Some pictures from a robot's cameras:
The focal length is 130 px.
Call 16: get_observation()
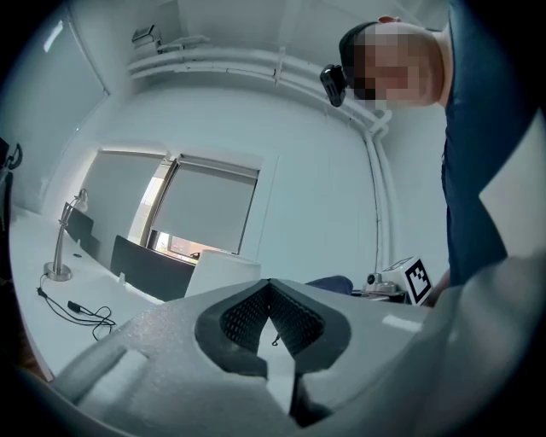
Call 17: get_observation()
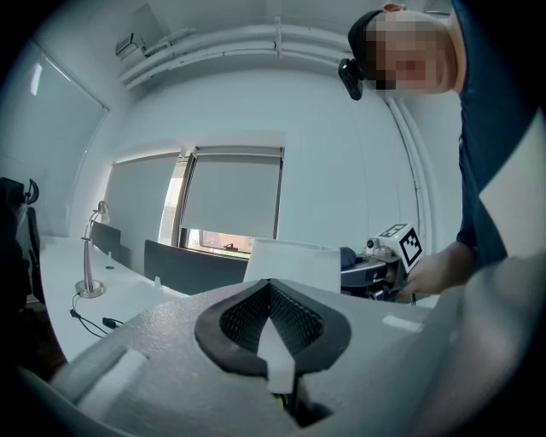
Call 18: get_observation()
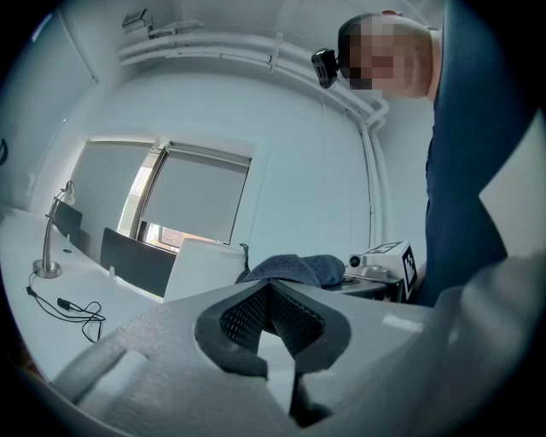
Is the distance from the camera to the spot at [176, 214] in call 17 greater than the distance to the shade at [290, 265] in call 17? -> Yes.
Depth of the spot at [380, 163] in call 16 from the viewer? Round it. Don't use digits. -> One hundred twenty-one centimetres.
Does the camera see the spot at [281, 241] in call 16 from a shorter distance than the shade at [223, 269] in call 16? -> No.
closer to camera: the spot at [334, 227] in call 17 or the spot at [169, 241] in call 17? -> The spot at [334, 227] in call 17.
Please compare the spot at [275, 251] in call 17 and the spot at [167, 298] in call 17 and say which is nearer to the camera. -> The spot at [275, 251] in call 17.
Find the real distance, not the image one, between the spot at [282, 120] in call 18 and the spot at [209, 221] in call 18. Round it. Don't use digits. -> Ninety-nine centimetres.
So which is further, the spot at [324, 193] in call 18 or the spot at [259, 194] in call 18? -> The spot at [324, 193] in call 18.
